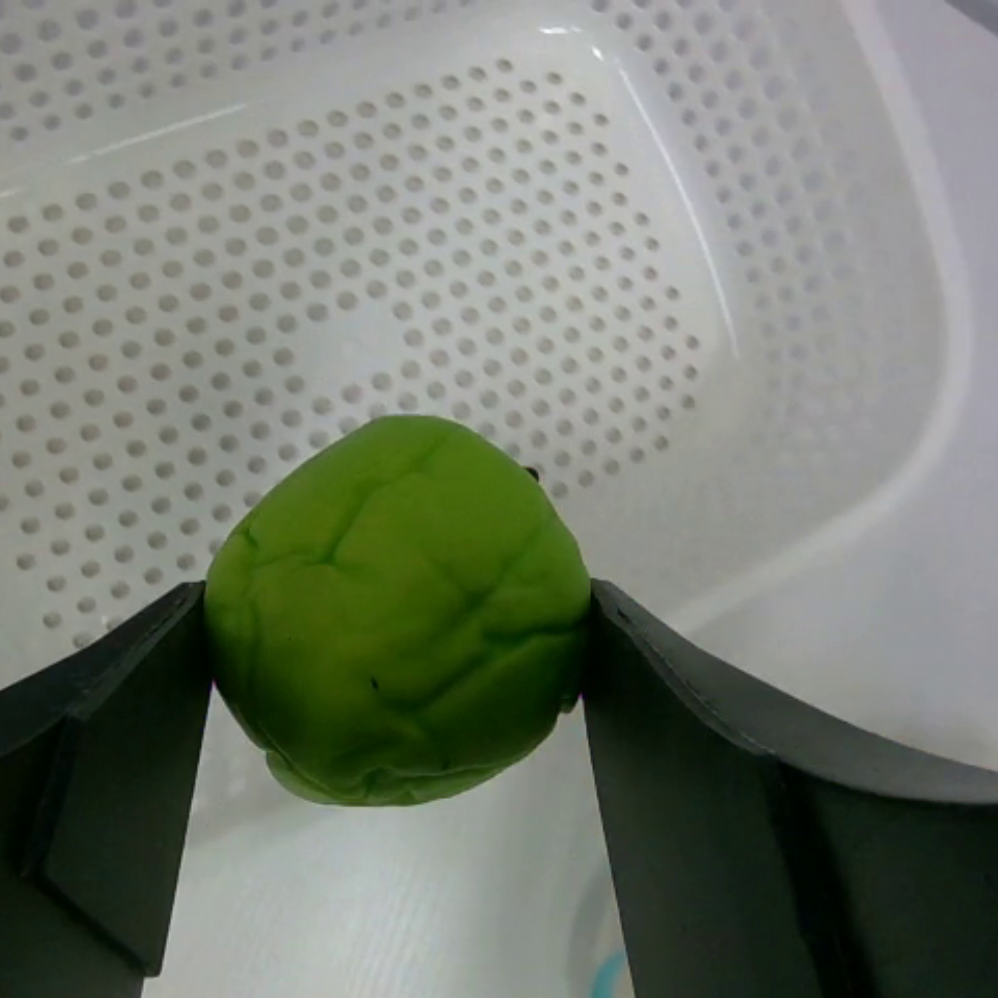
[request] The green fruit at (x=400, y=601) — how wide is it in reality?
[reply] 5.9 cm.
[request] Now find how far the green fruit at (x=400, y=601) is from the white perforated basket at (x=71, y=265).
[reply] 21.7 cm.
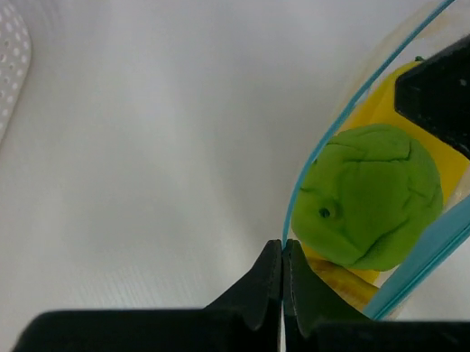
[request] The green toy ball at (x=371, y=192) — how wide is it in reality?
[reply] 5.3 cm.
